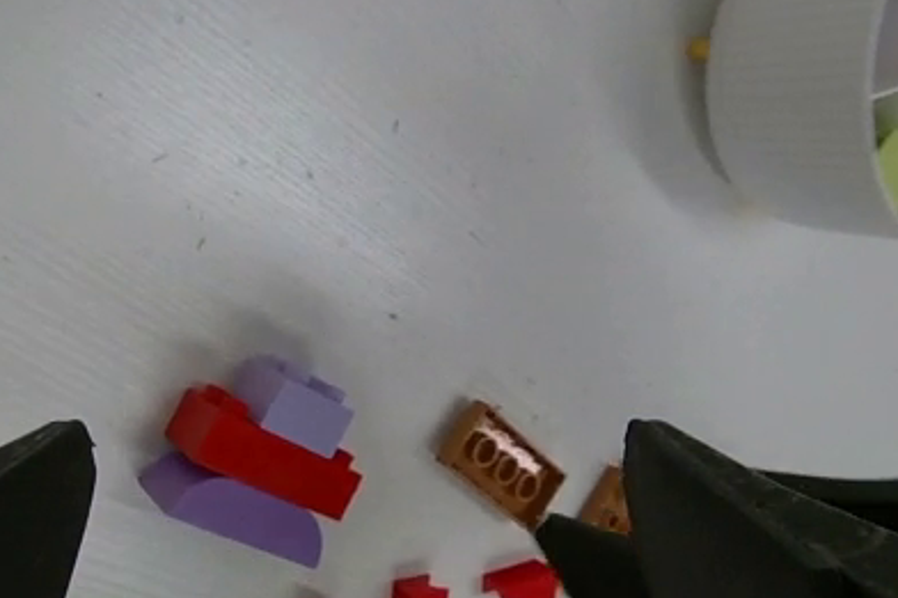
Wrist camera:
Query: teleop here, will the purple lego near column 193, row 496 fit between the pads at 1.8 in open?
Result: yes
Query: Check the length of the purple lego near column 193, row 496.
Result: 2.6 in
Query: Tell me how far into the scene the purple lego near column 193, row 496 sits, measured from the camera.
Result: 11.5 in
